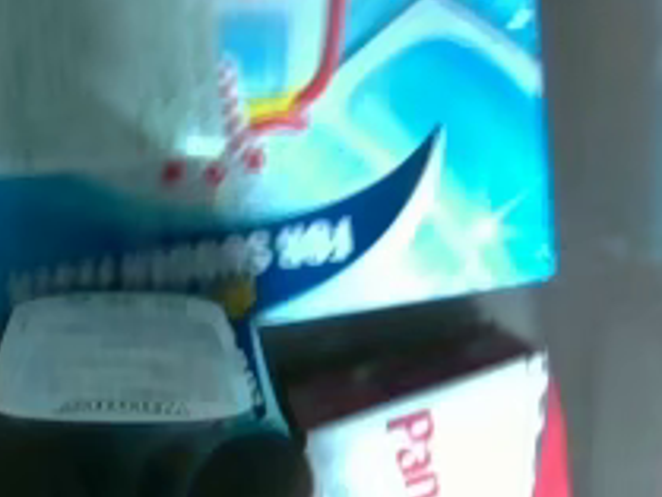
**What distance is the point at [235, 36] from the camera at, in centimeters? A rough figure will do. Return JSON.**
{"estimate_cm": 17}

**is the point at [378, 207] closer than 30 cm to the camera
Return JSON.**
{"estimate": true}

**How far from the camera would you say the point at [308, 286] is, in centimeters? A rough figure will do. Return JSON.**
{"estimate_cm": 19}

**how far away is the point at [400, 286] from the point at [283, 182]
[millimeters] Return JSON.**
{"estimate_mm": 28}

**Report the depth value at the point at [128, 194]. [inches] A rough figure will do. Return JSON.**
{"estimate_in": 7}

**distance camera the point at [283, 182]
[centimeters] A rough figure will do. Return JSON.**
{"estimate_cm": 18}

